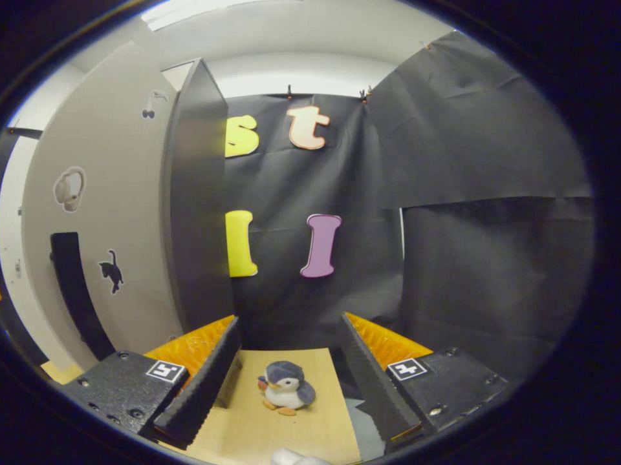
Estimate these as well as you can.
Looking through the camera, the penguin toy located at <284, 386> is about 36.1cm away.
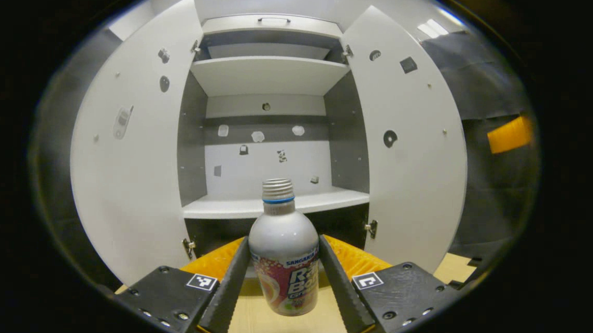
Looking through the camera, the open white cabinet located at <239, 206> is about 35.9cm away.
